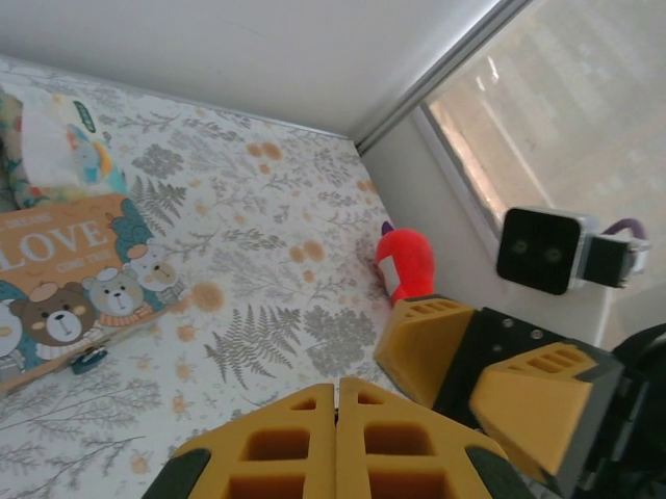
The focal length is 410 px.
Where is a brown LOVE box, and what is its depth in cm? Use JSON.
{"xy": [86, 276], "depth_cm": 35.1}
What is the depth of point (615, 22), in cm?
68.0
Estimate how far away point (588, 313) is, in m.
0.202
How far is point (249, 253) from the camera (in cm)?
57.8
